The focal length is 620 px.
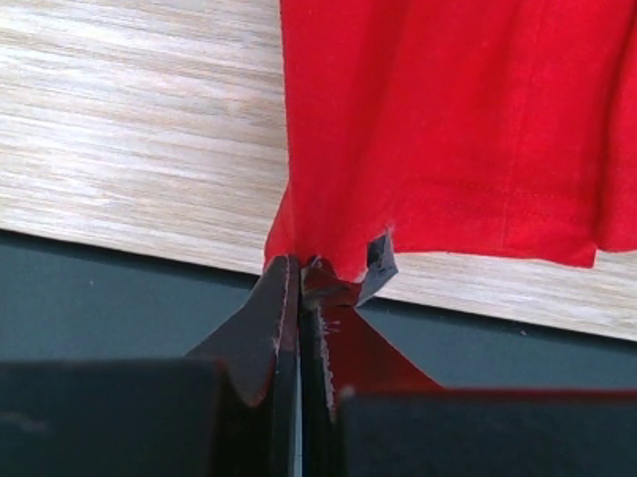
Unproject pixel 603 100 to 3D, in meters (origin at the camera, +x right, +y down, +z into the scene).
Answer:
(0.082, -0.040, 0.177)

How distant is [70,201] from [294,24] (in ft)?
0.31

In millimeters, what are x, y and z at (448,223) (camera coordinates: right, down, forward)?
(40, -5, 191)

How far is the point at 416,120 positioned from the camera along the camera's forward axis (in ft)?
0.58

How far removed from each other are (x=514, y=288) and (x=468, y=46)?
0.261ft

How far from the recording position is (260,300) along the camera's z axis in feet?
0.39

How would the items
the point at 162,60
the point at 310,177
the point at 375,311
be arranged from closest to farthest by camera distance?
the point at 310,177
the point at 162,60
the point at 375,311

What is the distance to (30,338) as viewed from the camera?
0.22m

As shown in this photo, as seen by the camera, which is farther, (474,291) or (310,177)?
(474,291)

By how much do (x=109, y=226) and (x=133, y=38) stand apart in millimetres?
62

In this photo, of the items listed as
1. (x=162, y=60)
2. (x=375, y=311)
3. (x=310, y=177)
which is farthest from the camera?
(x=375, y=311)

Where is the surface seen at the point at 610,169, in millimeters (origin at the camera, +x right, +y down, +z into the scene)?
(86, -20, 181)

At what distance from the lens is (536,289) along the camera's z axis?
202mm

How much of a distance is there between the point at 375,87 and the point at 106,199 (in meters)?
0.10

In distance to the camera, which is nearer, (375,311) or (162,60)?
(162,60)

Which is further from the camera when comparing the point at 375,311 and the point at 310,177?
the point at 375,311

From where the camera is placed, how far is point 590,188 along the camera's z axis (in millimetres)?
186

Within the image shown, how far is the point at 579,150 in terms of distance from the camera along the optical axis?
182 millimetres

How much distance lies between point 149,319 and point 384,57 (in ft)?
0.39

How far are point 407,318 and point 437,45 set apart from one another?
0.290 feet

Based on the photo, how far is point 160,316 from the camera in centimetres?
21.3

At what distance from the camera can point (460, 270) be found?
20.2 centimetres

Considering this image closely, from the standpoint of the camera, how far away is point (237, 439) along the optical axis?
0.04 m
